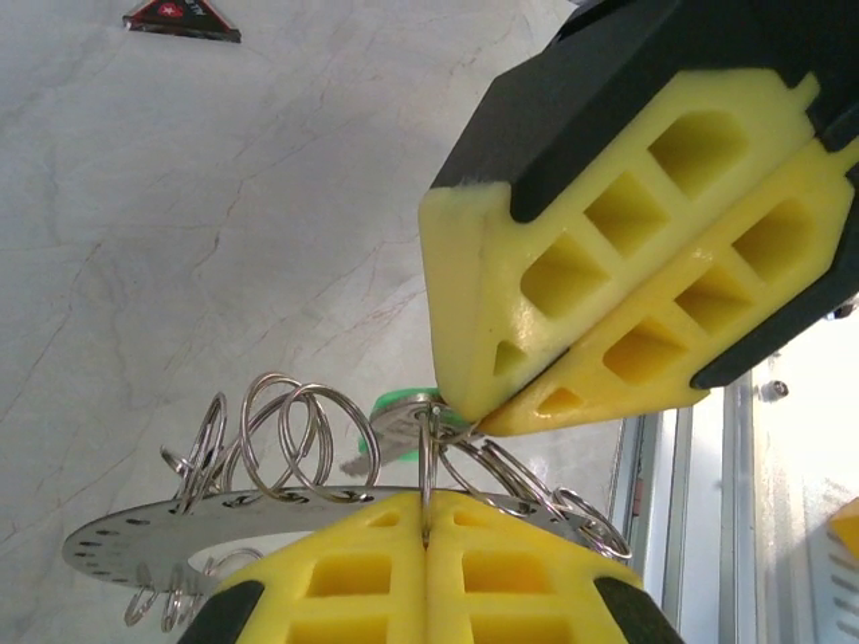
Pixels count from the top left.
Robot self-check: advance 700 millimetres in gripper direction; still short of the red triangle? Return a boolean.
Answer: False
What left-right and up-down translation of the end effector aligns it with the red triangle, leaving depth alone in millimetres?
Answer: Left 143 millimetres, up 101 millimetres.
